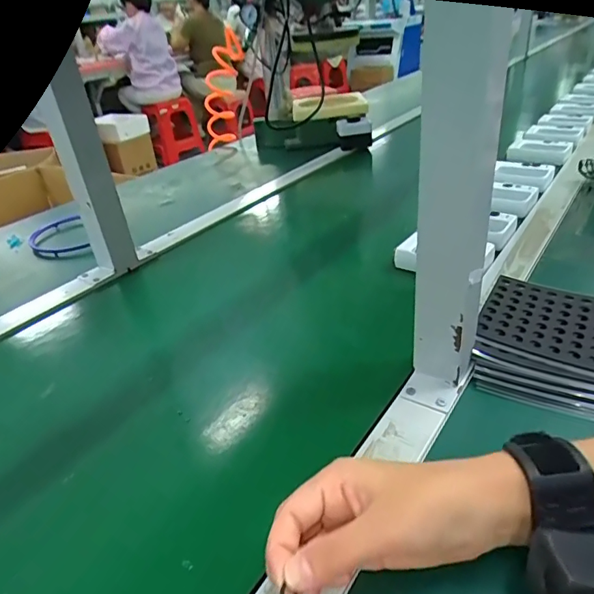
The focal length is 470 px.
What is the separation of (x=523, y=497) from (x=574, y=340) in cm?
19.8

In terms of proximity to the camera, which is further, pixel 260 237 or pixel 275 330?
pixel 275 330

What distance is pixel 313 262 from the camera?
1090 millimetres

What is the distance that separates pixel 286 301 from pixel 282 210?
9.41 inches

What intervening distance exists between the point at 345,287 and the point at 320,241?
0.420 ft

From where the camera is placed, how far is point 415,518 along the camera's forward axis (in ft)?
0.734

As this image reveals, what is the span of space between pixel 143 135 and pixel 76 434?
67.06 inches

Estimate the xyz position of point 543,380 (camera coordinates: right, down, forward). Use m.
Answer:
(0.188, 0.064, 0.359)

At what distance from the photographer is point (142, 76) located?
6.462 feet

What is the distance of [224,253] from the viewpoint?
112.7 centimetres

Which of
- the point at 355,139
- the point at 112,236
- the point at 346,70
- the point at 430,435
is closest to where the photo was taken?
the point at 430,435

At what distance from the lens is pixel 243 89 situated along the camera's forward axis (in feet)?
2.855

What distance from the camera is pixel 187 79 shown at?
215.2cm

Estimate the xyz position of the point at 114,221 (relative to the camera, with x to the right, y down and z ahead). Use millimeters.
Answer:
(-214, -89, 552)

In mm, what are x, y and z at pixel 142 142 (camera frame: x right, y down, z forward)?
(-694, -694, 2125)

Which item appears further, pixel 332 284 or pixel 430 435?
pixel 332 284

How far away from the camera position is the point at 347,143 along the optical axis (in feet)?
2.939

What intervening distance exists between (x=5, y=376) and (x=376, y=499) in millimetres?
638

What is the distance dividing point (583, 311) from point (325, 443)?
0.832ft

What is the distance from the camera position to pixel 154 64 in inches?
75.69

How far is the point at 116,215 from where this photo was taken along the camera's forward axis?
0.551 meters

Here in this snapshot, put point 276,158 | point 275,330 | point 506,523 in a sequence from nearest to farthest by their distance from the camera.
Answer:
point 506,523 → point 276,158 → point 275,330
